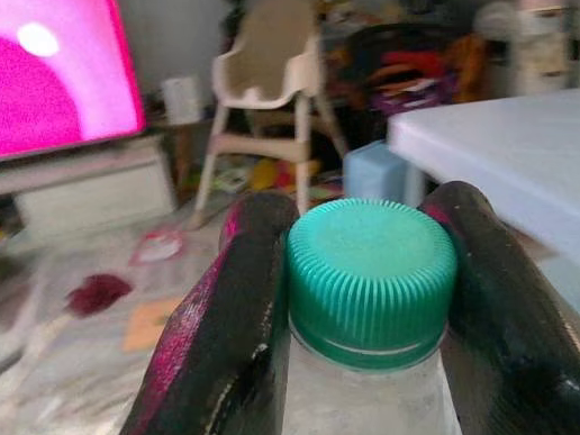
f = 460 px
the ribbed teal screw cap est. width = 0.026 metres
